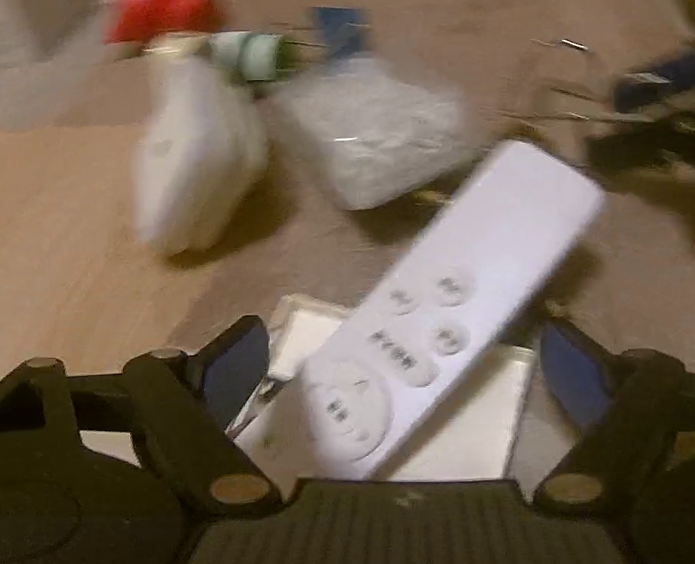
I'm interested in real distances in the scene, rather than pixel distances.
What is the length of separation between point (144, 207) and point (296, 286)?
6.7 cm

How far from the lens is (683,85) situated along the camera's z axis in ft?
0.625

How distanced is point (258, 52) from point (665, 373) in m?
0.235

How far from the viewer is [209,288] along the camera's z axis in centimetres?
22.0

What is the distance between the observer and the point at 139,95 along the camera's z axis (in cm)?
29.9

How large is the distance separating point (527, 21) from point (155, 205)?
0.221 m

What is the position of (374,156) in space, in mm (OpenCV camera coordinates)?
(9, -43, 194)

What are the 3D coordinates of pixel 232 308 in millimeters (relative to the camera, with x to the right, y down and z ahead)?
(-43, 11, 213)

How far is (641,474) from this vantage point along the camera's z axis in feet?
0.211

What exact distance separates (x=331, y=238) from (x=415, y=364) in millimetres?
81

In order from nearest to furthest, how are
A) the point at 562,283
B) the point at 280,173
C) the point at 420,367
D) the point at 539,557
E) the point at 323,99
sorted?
the point at 539,557, the point at 420,367, the point at 562,283, the point at 323,99, the point at 280,173

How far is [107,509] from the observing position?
0.060m

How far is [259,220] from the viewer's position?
23.4 centimetres

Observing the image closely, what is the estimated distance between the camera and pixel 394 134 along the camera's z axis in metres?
0.196

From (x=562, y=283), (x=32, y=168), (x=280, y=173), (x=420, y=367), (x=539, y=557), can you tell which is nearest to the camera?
(x=539, y=557)

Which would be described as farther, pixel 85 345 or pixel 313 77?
pixel 313 77

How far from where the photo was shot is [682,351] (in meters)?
0.170

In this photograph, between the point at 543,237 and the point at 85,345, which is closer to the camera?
the point at 543,237

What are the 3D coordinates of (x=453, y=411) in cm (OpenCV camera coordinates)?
(3.3, 4.2, 17.7)

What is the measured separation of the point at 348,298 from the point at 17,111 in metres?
0.268

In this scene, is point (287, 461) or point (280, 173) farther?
point (280, 173)

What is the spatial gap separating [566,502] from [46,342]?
0.218 meters

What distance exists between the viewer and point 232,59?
0.262m
